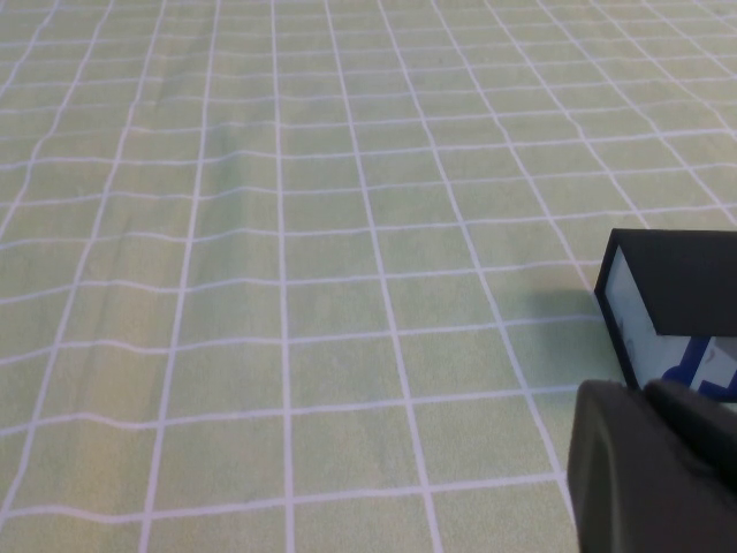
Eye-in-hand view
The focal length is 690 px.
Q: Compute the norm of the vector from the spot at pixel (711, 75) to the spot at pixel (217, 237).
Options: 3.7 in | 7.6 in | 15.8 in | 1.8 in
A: 15.8 in
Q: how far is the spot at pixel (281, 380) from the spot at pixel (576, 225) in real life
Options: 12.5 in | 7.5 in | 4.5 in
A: 7.5 in
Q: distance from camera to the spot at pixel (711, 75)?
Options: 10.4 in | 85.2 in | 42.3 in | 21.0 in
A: 21.0 in
